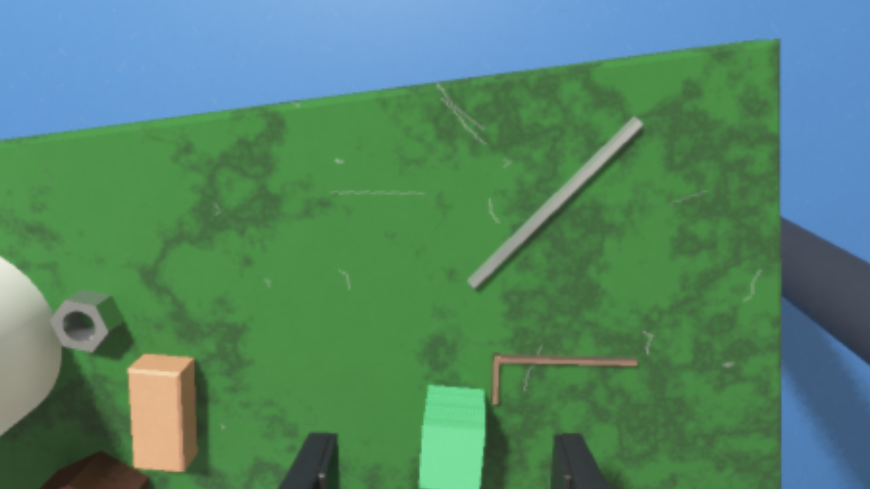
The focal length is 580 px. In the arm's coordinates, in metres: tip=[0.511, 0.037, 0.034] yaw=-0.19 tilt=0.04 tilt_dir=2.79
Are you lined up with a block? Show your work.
Block: pixel (453, 439)
Where the gripper would land: (453, 363)
Gap right in the picture ≈ 0.002 m
Gap up in the picture ≈ -0.015 m
Picture right, in the arm's axes = (cos(yaw), sin(yaw)) = (cos(-0.19), sin(-0.19)) = (0.982, -0.189)
Picture up, in the arm's axes = (-sin(yaw), cos(yaw)) = (0.189, 0.982)
Move = gap right · picture right + gap up · picture up = 0.002 · (0.982, -0.189) + (-0.015) · (0.189, 0.982) = (-0.001, -0.015) m
Target = tip + move = (0.511, 0.037) + (-0.001, -0.015) = (0.510, 0.022) m
Distance to move = √((-0.001)² + (-0.015)²) = 0.015 m
Lined up (within 0.02 m)? 0.015 < 0.02, so yes
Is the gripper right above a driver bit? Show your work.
Driver bit: pixel (557, 201)
Where the gripper would land: (453, 363)
Gap right in the picture ≈ 0.037 m
Gap up in the picture ≈ 0.068 m
Picture right, in the arm's axes = (cos(yaw), sin(yaw)) = (cos(-0.19), sin(-0.19)) = (0.982, -0.189)
Picture up, in the arm's axes = (-sin(yaw), cos(yaw)) = (0.189, 0.982)
Move = gap right · picture right + gap up · picture up = 0.037 · (0.982, -0.189) + 0.068 · (0.189, 0.982) = (0.049, 0.060) m
Target = tip + move = (0.511, 0.037) + (0.049, 0.060) = (0.560, 0.097) m
Distance to move = √(0.049² + 0.060²) = 0.077 m
Lined up (within 0.02 m)? 0.077 ≥ 0.02, so no
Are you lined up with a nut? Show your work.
Nut: pixel (77, 328)
Where the gripper would land: (453, 363)
Gap right in the picture ≈ -0.145 m
Gap up in the picture ≈ 0.014 m
Picture right, in the arm's axes = (cos(yaw), sin(yaw)) = (cos(-0.19), sin(-0.19)) = (0.982, -0.189)
Picture up, in the arm's axes = (-sin(yaw), cos(yaw)) = (0.189, 0.982)
Move = gap right · picture right + gap up · picture up = -0.145 · (0.982, -0.189) + 0.014 · (0.189, 0.982) = (-0.140, 0.041) m
Target = tip + move = (0.511, 0.037) + (-0.140, 0.041) = (0.371, 0.078) m
Distance to move = √((-0.140)² + 0.041²) = 0.146 m
Lined up (within 0.02 m)? 0.146 ≥ 0.02, so no
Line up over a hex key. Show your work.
Hex key: pixel (547, 360)
Where the gripper would land: (453, 363)
Gap right in the picture ≈ 0.037 m
Gap up in the picture ≈ 0.004 m
Picture right, in the arm's axes = (cos(yaw), sin(yaw)) = (cos(-0.19), sin(-0.19)) = (0.982, -0.189)
Picture up, in the arm's axes = (-sin(yaw), cos(yaw)) = (0.189, 0.982)
Move = gap right · picture right + gap up · picture up = 0.037 · (0.982, -0.189) + 0.004 · (0.189, 0.982) = (0.037, -0.003) m
Target = tip + move = (0.511, 0.037) + (0.037, -0.003) = (0.548, 0.034) m
Distance to move = √(0.037² + (-0.003)²) = 0.037 m
Lined up already (within 0.02 m)? 0.037 ≥ 0.02, so no
